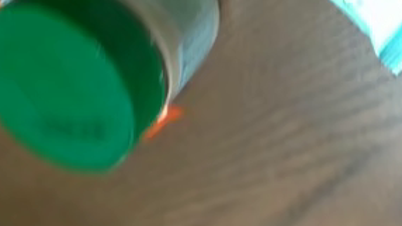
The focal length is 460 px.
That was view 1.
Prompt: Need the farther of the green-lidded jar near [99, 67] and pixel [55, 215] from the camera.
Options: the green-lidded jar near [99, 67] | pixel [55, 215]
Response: pixel [55, 215]

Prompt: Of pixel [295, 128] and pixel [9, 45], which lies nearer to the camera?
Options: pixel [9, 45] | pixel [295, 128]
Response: pixel [9, 45]

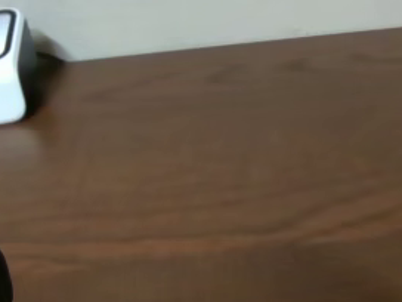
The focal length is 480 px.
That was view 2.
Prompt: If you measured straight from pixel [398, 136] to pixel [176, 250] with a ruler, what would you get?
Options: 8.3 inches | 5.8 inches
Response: 8.3 inches

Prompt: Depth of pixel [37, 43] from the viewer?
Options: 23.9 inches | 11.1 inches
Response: 23.9 inches

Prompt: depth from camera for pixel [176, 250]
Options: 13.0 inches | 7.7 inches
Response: 13.0 inches

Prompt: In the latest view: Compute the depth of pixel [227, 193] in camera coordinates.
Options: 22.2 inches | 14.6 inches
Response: 14.6 inches

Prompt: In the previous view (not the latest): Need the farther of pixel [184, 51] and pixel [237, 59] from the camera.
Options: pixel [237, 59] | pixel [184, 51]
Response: pixel [237, 59]

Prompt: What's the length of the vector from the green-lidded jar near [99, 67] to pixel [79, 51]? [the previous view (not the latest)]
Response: 0.3 inches.

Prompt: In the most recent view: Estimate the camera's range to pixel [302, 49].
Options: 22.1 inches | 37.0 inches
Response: 22.1 inches

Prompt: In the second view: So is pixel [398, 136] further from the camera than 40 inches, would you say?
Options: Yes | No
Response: No

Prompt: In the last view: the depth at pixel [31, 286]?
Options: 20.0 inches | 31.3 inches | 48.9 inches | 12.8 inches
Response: 12.8 inches

